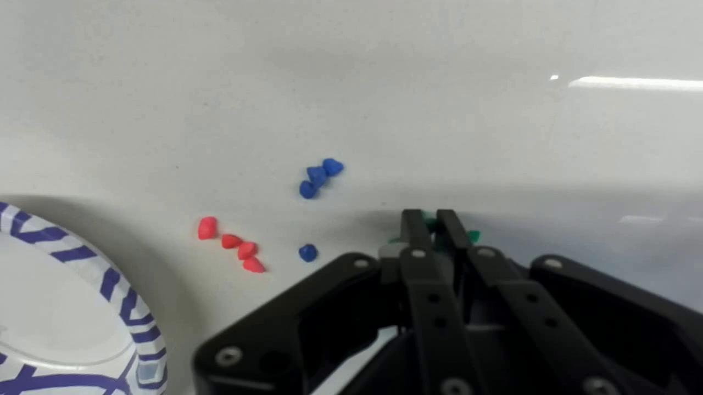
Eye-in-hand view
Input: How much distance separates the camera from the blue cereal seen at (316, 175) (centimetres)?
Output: It's about 17.1 centimeters away.
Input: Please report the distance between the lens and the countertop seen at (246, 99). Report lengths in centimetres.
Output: I'd estimate 16.1 centimeters.
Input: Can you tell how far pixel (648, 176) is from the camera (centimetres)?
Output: Roughly 17.2 centimeters.
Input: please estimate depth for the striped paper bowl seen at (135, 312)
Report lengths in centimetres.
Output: Estimated at 16.5 centimeters.
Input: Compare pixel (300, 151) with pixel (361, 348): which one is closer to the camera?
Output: Pixel (361, 348).
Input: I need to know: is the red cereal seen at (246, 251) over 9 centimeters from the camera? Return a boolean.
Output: True
